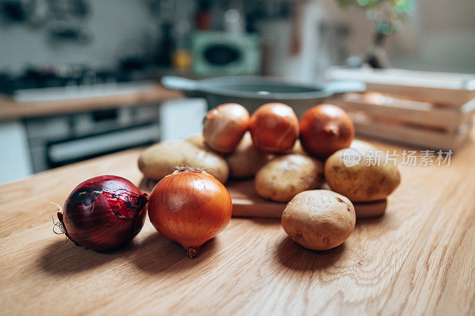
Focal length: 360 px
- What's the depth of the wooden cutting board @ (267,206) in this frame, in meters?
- The wooden cutting board @ (267,206) appears at a camera distance of 0.40 m.
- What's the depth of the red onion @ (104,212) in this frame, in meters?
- The red onion @ (104,212) appears at a camera distance of 0.31 m.
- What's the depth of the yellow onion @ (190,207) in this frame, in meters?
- The yellow onion @ (190,207) appears at a camera distance of 0.32 m.
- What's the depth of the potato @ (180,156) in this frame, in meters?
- The potato @ (180,156) appears at a camera distance of 0.43 m.
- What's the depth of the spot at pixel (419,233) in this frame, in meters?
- The spot at pixel (419,233) appears at a camera distance of 0.38 m.
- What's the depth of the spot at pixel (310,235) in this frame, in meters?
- The spot at pixel (310,235) appears at a camera distance of 0.33 m.
